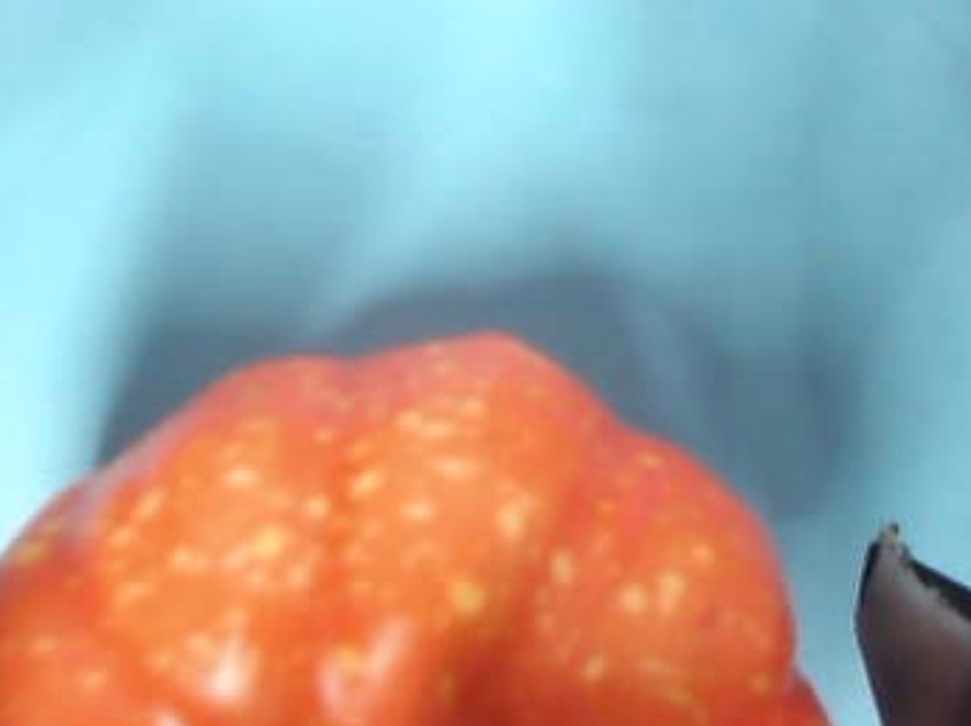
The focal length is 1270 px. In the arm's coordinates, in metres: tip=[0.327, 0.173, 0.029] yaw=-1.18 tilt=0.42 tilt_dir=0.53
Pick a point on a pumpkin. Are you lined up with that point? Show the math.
Pumpkin: pixel (386, 704)
Spot straight below the gripper: (421, 576)
Error right in the image ≈ 0.000 m
Error up in the image ≈ -0.003 m
Image right, in the arm's axes = (cos(yaw), sin(yaw)) = (cos(-1.18), sin(-1.18)) = (0.381, -0.925)
Image up, in the arm's axes = (-sin(yaw), cos(yaw)) = (0.925, 0.381)
Move = error right * image right + error up * image up = 0.000 * (0.381, -0.925) + (-0.003) * (0.925, 0.381) = (-0.003, -0.001) m
Goal = tip + move = (0.327, 0.173) + (-0.003, -0.001) = (0.324, 0.172) m
Length of the move = sqrt((-0.003)^2 + (-0.001)^2) = 0.003 m
Lined up (within 0.02 m)? 0.003 < 0.02, so yes
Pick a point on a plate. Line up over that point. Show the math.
Plate: pixel (347, 29)
Spot straight below the gripper: (421, 576)
Error right in the image ≈ -0.010 m
Error up in the image ≈ 0.062 m
Image right, in the arm's axes = (cos(yaw), sin(yaw)) = (cos(-1.18), sin(-1.18)) = (0.381, -0.925)
Image up, in the arm's axes = (-sin(yaw), cos(yaw)) = (0.925, 0.381)
Move = error right * image right + error up * image up = -0.010 * (0.381, -0.925) + 0.062 * (0.925, 0.381) = (0.054, 0.033) m
Goal = tip + move = (0.327, 0.173) + (0.054, 0.033) = (0.381, 0.206) m
Length of the move = sqrt(0.054^2 + 0.033^2) = 0.063 m
Lined up before moving (within 0.02 m)? 0.063 >= 0.02, so no
